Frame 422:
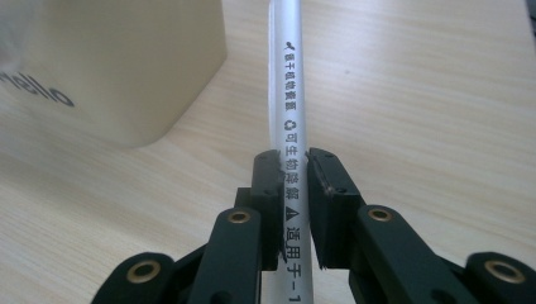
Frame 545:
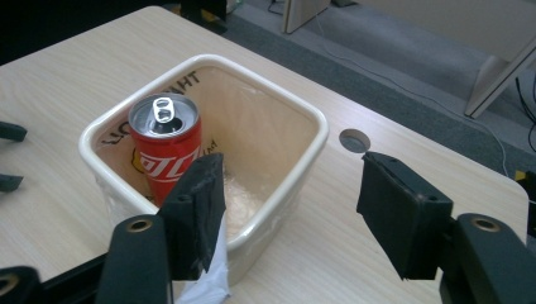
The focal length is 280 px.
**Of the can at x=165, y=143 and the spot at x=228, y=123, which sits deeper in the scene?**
The spot at x=228, y=123 is the more distant one.

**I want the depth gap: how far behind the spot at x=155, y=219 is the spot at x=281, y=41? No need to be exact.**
About 1691 mm further away.

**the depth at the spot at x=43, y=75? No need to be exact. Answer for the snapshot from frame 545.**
Close to 454 mm.

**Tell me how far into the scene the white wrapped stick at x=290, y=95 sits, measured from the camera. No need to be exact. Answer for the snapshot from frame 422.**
It's roughly 113 mm from the lens.

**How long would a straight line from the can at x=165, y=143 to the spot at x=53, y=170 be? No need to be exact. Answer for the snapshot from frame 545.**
Around 248 mm.

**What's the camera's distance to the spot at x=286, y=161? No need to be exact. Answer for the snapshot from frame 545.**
Approximately 310 mm.

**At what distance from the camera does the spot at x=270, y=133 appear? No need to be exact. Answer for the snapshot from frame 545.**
Maybe 299 mm.

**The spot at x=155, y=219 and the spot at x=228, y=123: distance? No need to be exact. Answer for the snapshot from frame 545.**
About 268 mm, straight-line.

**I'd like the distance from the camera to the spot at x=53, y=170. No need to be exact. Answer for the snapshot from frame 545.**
That's 352 mm.

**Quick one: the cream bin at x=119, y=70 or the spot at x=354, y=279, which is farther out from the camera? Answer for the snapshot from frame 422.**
The cream bin at x=119, y=70 is deeper.

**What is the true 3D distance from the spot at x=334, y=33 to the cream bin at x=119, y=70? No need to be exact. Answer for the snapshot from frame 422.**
Looks like 211 mm.

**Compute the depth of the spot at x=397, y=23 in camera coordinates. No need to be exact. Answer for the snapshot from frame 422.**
It's roughly 288 mm from the lens.

